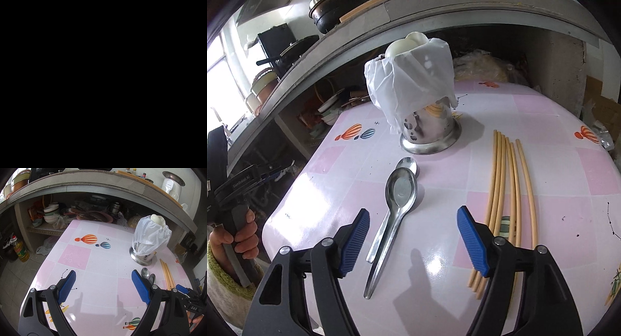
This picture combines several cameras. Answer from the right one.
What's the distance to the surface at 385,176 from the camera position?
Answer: 26.1 centimetres
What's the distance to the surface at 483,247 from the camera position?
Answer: 6.9 centimetres
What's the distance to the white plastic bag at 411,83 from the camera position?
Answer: 16.8 centimetres
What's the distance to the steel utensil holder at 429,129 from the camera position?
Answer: 24.1 centimetres
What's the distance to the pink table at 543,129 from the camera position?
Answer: 21.1 centimetres
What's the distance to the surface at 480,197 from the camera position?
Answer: 18.4 centimetres
